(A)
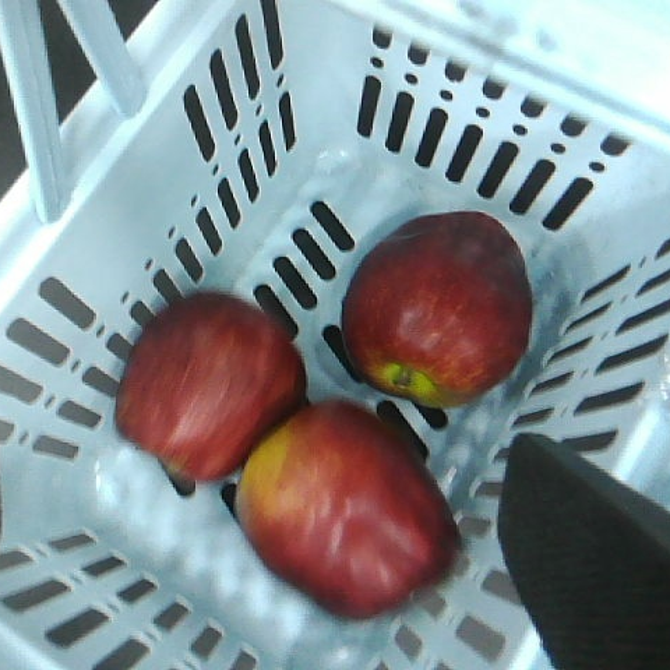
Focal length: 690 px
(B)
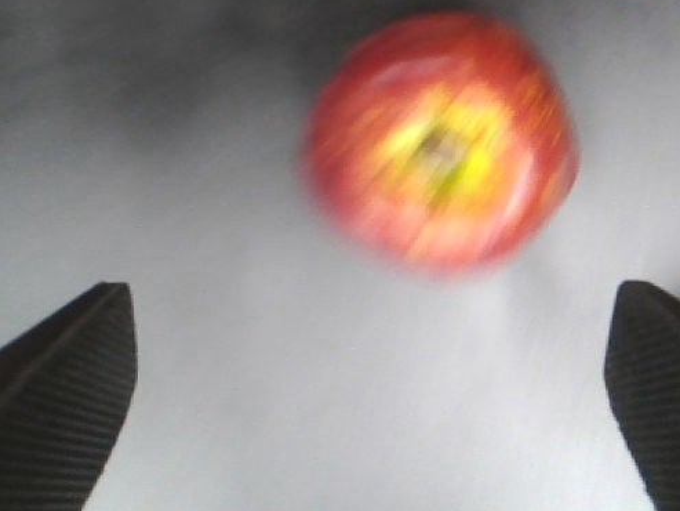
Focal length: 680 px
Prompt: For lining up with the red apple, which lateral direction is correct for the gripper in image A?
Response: left

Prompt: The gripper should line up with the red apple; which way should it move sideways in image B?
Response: right

